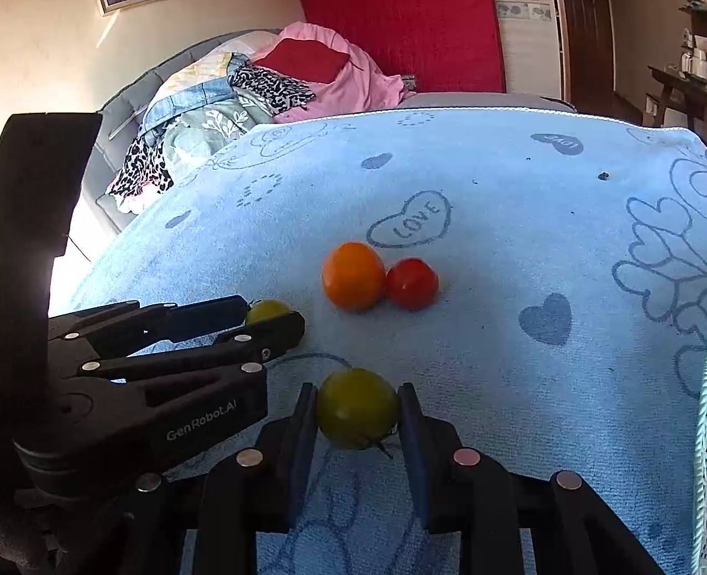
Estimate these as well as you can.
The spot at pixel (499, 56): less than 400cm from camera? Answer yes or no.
yes
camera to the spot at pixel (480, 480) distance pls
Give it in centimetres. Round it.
roughly 6cm
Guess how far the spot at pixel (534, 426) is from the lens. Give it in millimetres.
roughly 123mm
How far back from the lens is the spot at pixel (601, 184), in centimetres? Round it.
roughly 24cm
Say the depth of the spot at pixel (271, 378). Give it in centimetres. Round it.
roughly 17cm
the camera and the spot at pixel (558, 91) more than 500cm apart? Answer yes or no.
no
